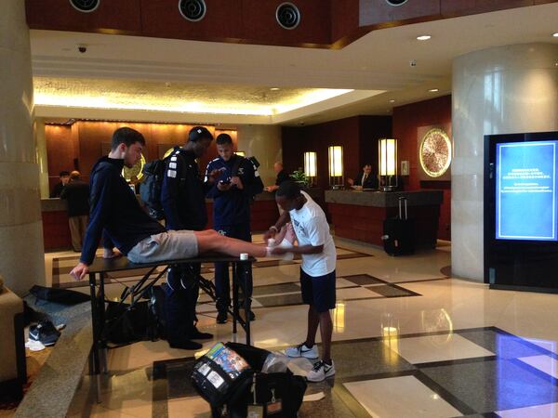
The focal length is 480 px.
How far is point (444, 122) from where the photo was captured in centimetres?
956

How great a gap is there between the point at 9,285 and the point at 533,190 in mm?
5311

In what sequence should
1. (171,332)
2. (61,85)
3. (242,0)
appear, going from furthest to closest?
(61,85) > (242,0) > (171,332)

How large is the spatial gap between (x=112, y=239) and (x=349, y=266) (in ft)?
14.7

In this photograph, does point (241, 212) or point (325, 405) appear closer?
point (325, 405)

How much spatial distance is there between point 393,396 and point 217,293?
6.45 feet

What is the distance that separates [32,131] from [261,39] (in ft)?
8.13

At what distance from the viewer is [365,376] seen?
3.24 metres

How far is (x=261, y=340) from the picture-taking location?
3.98 metres

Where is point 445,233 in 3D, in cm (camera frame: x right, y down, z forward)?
(344, 51, 985)

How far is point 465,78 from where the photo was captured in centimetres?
599

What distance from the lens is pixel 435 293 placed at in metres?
5.43

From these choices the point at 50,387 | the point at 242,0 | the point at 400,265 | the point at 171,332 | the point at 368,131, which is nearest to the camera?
the point at 50,387

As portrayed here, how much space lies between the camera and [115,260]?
11.0 ft

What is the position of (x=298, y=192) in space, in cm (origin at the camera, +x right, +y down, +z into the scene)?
(13, -10, 306)

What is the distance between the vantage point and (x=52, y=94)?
10.5 metres

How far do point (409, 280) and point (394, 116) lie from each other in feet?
19.8

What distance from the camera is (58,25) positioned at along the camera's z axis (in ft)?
14.6

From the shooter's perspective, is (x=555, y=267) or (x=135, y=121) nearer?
(x=555, y=267)

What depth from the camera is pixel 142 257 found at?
3158 millimetres

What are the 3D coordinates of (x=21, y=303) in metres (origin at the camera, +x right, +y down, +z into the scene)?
(-1.48, 0.54, 2.74)

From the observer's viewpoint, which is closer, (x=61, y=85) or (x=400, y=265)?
(x=400, y=265)

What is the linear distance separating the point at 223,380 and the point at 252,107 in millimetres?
11559
